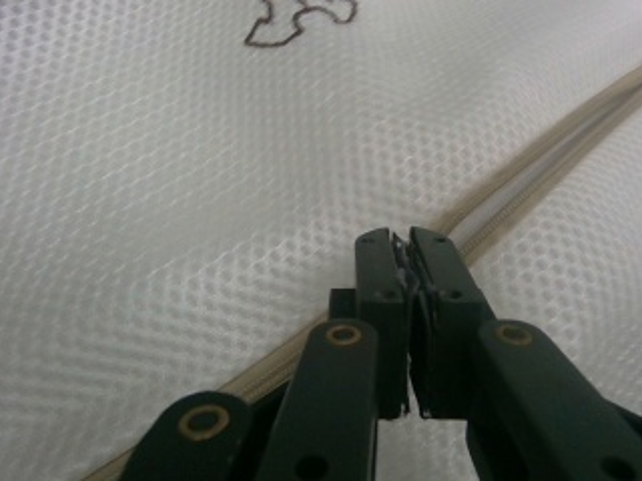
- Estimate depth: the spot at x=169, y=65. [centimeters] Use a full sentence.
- The camera sees the spot at x=169, y=65 at a depth of 14.1 cm.
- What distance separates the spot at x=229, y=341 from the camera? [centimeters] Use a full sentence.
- The z-distance from the camera to the spot at x=229, y=341 is 10.6 cm.
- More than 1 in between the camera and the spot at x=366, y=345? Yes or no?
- Yes
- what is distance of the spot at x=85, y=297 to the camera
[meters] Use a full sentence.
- The range from the camera to the spot at x=85, y=297 is 0.112 m.
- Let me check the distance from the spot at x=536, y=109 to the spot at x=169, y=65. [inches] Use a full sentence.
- The estimated distance from the spot at x=169, y=65 to the spot at x=536, y=109 is 4.9 in.
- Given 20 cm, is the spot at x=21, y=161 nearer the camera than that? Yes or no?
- Yes
